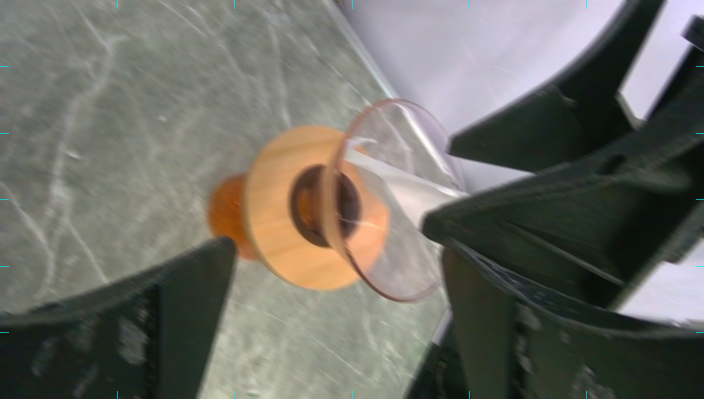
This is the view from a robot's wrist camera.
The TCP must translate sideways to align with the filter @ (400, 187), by 1.2 inches to the right.
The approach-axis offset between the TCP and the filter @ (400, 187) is 1.6 inches.
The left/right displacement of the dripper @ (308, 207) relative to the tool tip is 1.0 inches to the left.
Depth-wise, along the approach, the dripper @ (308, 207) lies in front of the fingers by 3.0 inches.
